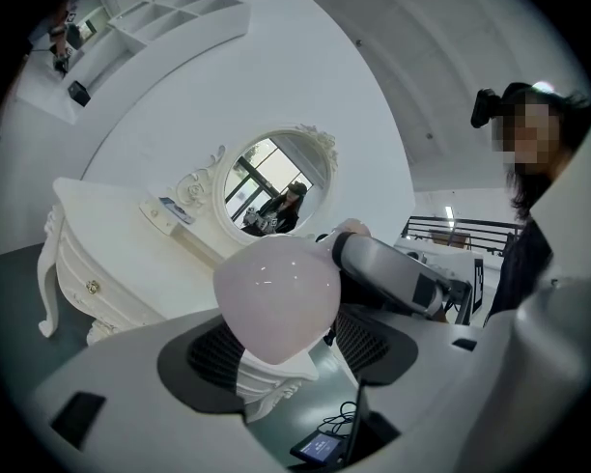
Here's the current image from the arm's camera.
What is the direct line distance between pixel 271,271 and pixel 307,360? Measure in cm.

Straight line: 62.8 centimeters.

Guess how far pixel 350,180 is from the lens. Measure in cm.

About 74.8 centimeters.

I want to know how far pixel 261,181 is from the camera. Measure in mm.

About 684 millimeters from the camera.

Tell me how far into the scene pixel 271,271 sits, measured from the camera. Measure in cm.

Approximately 6.7 centimeters.

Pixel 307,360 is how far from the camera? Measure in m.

Close to 0.475 meters.

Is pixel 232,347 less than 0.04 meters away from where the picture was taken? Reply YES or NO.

NO

